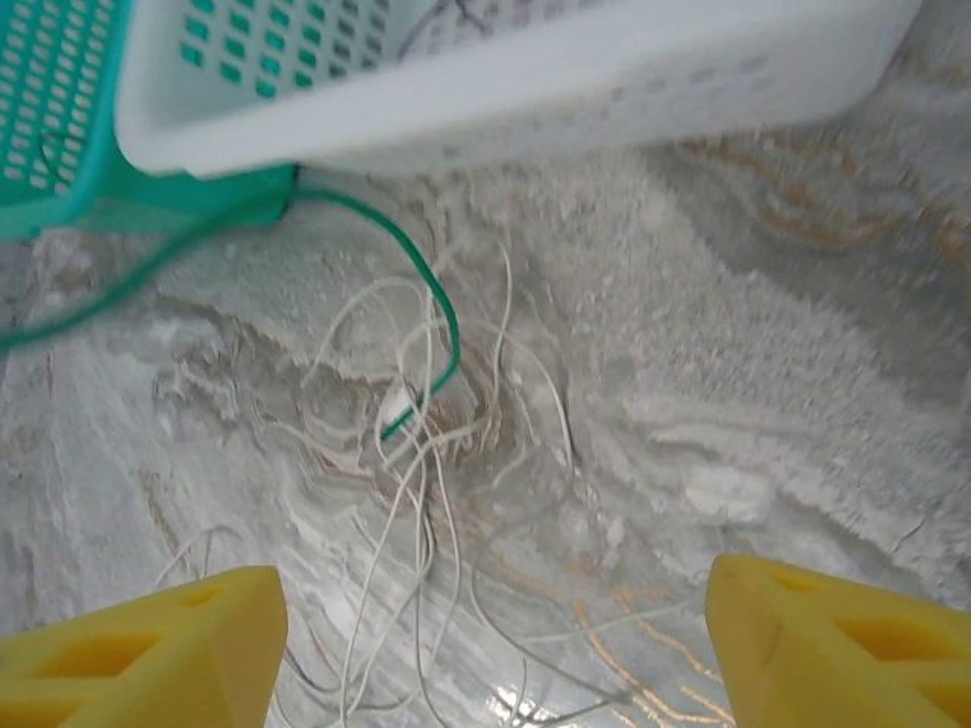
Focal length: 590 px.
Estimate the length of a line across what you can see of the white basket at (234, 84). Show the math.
Physical size ≈ 24.1 cm
Opposite edges: (119, 88), (871, 88)
Apparent size = 871 − 119 = 752 px
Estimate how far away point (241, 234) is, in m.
0.348
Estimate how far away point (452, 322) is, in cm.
24.2
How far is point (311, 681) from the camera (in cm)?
25.7
